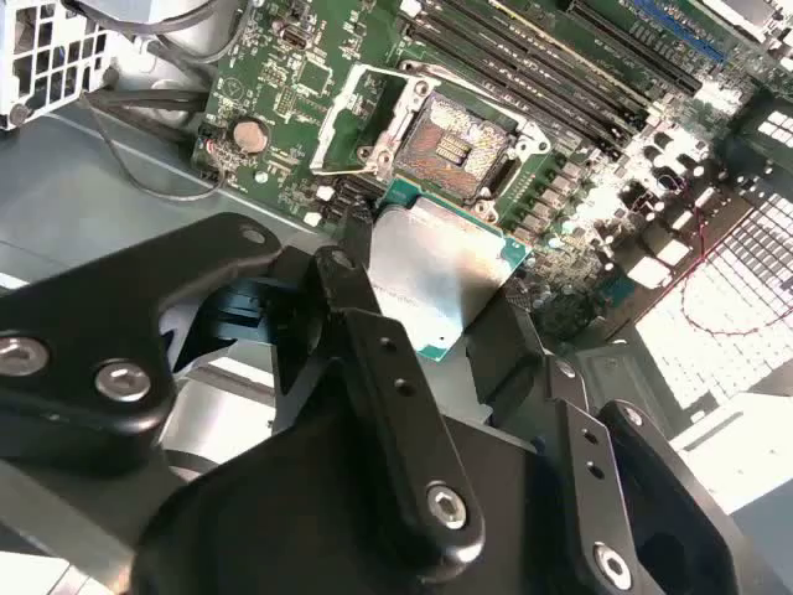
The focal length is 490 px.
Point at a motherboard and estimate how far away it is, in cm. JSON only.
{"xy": [540, 136], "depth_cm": 29.5}
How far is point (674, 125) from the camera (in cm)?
28.9
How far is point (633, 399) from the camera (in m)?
0.290
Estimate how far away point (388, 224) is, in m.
0.147
